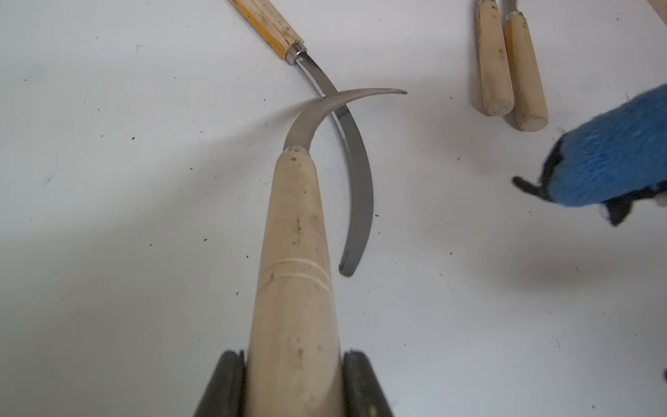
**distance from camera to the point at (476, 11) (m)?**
Approximately 0.378 m.

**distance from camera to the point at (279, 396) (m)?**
Approximately 0.076 m.

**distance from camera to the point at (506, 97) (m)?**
Approximately 0.321 m.

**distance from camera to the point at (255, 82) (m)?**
Approximately 0.266 m.

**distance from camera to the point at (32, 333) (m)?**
Approximately 0.175 m.

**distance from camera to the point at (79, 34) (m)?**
Approximately 0.228 m.

